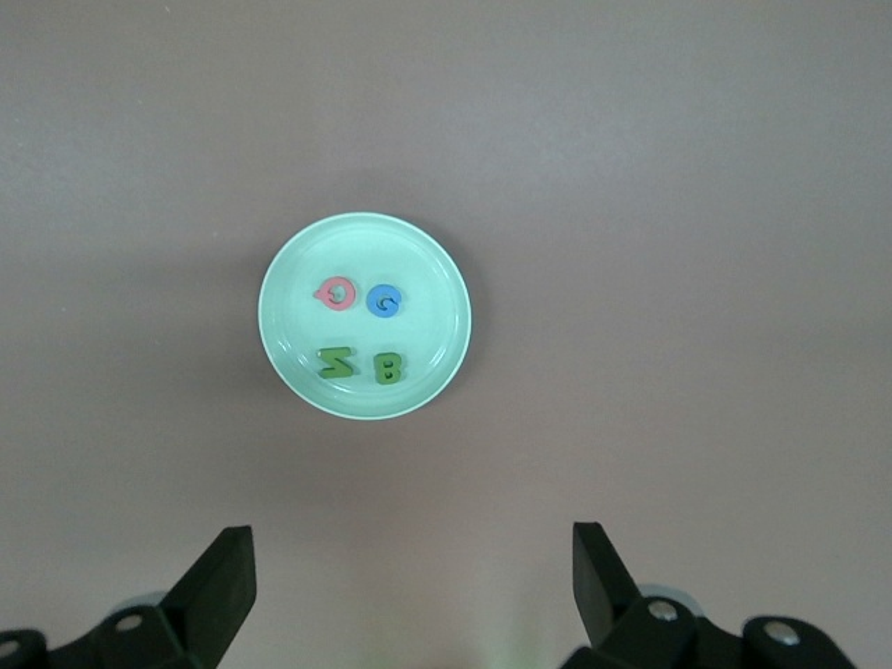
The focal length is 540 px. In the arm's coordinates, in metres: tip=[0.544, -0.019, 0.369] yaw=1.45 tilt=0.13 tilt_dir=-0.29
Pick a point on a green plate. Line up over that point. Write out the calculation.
Green plate: at (364, 310)
Spot straight below the gripper: (442, 305)
Error right in the picture ≈ -0.075 m
Error up in the picture ≈ -0.003 m
Picture right, in the arm's axes = (cos(yaw), sin(yaw)) = (cos(1.45), sin(1.45)) = (0.121, 0.993)
Picture up, in the arm's axes = (-sin(yaw), cos(yaw)) = (-0.993, 0.121)
Move = error right * picture right + error up * picture up = -0.075 * (0.121, 0.993) + (-0.003) * (-0.993, 0.121) = (-0.006, -0.075) m
Goal = tip + move = (0.544, -0.019) + (-0.006, -0.075) = (0.538, -0.094) m
Distance to move = sqrt((-0.006)^2 + (-0.075)^2) = 0.075 m
Lined up before the move (within 0.02 m)? 0.075 >= 0.02, so no
